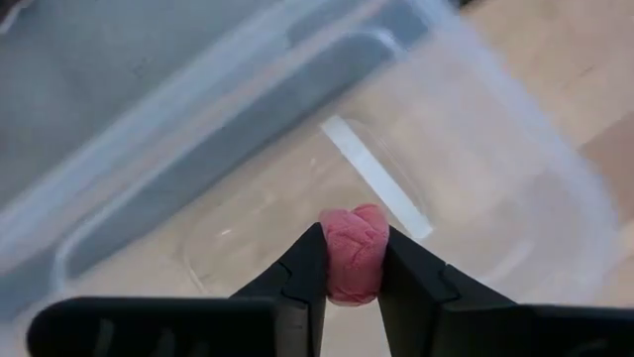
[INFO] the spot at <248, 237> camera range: 17.2 cm
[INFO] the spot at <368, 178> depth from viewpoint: 16.9 cm
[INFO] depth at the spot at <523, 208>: 16.2 cm
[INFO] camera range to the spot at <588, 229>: 16.1 cm
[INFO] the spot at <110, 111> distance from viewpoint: 18.3 cm
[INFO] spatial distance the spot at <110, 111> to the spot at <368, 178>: 15.1 cm
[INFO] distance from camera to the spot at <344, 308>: 16.6 cm
